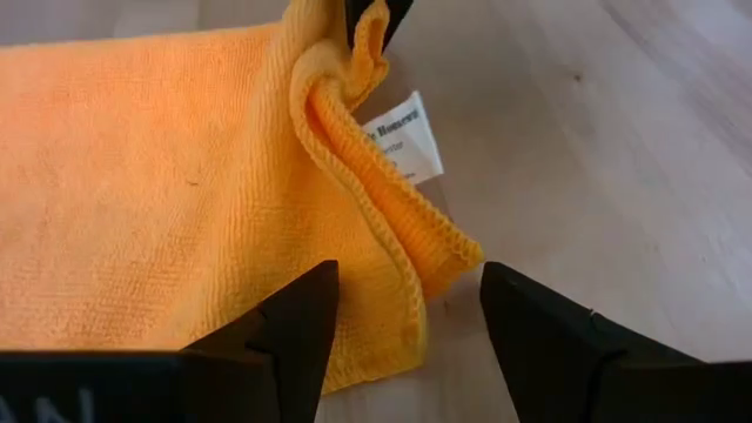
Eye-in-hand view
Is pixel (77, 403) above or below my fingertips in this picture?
below

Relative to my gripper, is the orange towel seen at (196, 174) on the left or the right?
left

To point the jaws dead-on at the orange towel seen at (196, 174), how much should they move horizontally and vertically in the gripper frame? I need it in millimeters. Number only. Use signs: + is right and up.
(-78, 22)

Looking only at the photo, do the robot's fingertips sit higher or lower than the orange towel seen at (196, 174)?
lower

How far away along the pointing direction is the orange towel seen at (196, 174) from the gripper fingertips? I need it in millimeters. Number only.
40

